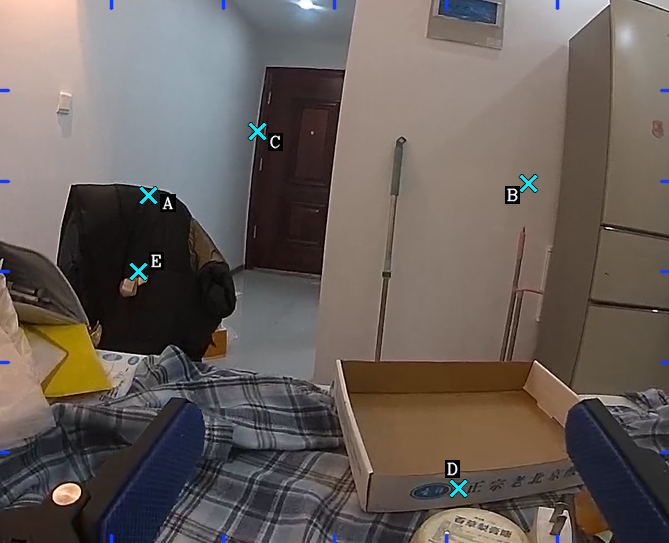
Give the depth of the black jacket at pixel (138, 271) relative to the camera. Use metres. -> 1.38 m.
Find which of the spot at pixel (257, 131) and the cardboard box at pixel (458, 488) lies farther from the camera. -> The spot at pixel (257, 131).
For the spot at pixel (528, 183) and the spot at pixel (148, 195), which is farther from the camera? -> The spot at pixel (528, 183).
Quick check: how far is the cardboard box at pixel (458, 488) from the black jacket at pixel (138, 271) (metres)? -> 1.34 m.
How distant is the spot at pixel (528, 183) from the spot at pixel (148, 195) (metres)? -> 1.47 m.
